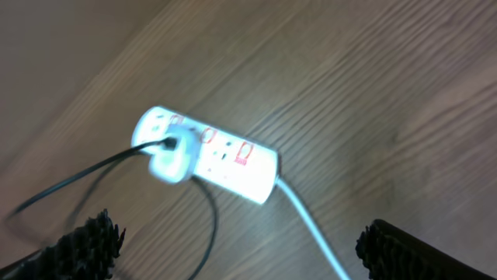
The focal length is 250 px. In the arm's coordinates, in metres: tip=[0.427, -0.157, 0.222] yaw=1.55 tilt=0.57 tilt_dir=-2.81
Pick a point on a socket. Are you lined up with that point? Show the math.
Socket: pixel (237, 163)
Where the gripper would land: (286, 185)
Error right in the picture ≈ -0.059 m
Error up in the picture ≈ 0.027 m
Picture right, in the arm's axes = (cos(yaw), sin(yaw)) = (cos(1.55), sin(1.55)) = (0.021, 1.000)
Picture up, in the arm's axes = (-sin(yaw), cos(yaw)) = (-1.000, 0.021)
Move = error right × picture right + error up × picture up = -0.059 × (0.021, 1.000) + 0.027 × (-1.000, 0.021) = (-0.028, -0.058) m
Target = tip + move = (0.427, -0.157) + (-0.028, -0.058) = (0.399, -0.215) m
Distance to move = √((-0.028)² + (-0.058)²) = 0.064 m
Lined up (within 0.02 m)? 0.064 ≥ 0.02, so no
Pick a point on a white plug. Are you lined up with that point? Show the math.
White plug: pixel (173, 162)
Where the gripper would land: (286, 185)
Error right in the picture ≈ -0.131 m
Error up in the picture ≈ 0.028 m
Picture right, in the arm's axes = (cos(yaw), sin(yaw)) = (cos(1.55), sin(1.55)) = (0.021, 1.000)
Picture up, in the arm's axes = (-sin(yaw), cos(yaw)) = (-1.000, 0.021)
Move = error right × picture right + error up × picture up = -0.131 × (0.021, 1.000) + 0.028 × (-1.000, 0.021) = (-0.031, -0.130) m
Target = tip + move = (0.427, -0.157) + (-0.031, -0.130) = (0.396, -0.287) m
Distance to move = √((-0.031)² + (-0.130)²) = 0.134 m
Lined up (within 0.02 m)? 0.134 ≥ 0.02, so no
